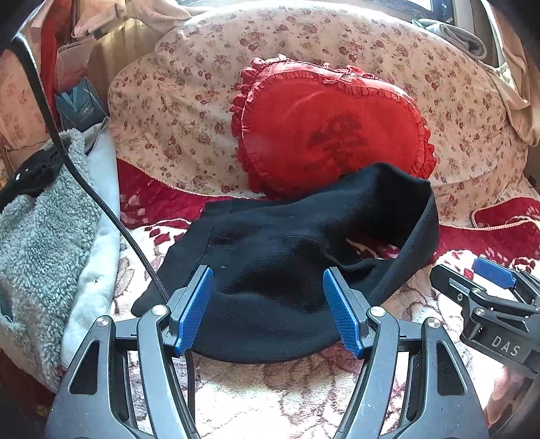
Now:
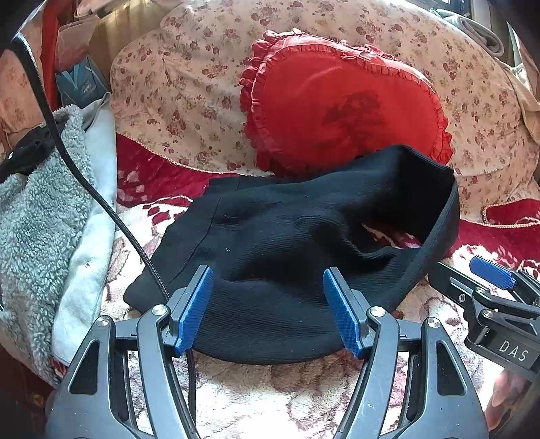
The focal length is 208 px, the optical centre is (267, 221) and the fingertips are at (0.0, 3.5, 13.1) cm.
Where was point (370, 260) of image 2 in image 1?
[351, 271]
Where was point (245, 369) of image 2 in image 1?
[240, 370]
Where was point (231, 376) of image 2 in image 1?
[228, 376]
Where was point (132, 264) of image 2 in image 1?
[137, 281]
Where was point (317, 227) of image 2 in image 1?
[301, 245]
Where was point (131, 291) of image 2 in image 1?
[138, 304]
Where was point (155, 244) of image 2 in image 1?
[157, 263]
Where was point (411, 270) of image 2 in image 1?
[385, 280]
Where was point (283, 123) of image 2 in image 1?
[271, 147]
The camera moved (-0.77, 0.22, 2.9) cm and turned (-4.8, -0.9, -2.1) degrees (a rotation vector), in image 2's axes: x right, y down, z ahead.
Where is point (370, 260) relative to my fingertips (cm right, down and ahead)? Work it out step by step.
In image 1: (351, 271)
Lens distortion: too large to triangulate
Depth ≈ 19.5 cm
Right of the camera ≈ 10.7 cm
Down from the camera ≈ 4.0 cm
From the fingertips = (right, down, depth) − fingertips = (10.7, 4.0, 19.5) − (0.0, 3.5, 13.1) = (10.7, 0.5, 6.4) cm
Would the fingertips close on that exact spot? no
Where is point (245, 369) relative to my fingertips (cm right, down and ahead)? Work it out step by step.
In image 1: (240, 370)
Lens distortion: too large to triangulate
Depth ≈ 14.5 cm
Right of the camera ≈ -1.9 cm
Down from the camera ≈ 12.7 cm
From the fingertips = (right, down, depth) − fingertips = (-1.9, 12.7, 14.5) − (0.0, 3.5, 13.1) = (-1.9, 9.2, 1.4) cm
Would the fingertips close on that exact spot? no
